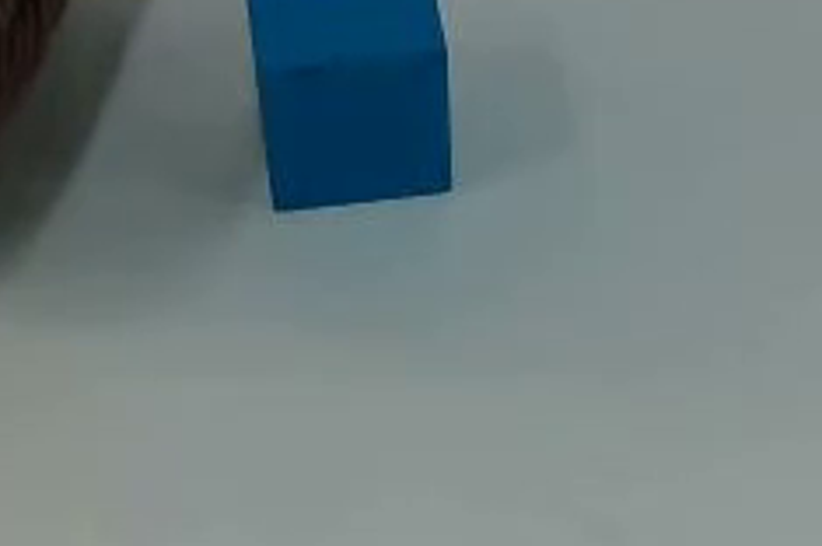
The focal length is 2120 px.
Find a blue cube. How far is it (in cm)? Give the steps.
Position in the image: (348, 33)
Edges: (260, 84), (444, 63)
Size in the image = sqrt((444 - 260)^2 + (84 - 63)^2) = 185 px
True size: about 4.8 cm
Depth = focal length * true size / size in the image = 2120 * 4.8 / 185 = 55.0 cm
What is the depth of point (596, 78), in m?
0.612
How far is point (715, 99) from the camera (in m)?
0.603
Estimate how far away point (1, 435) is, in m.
0.531
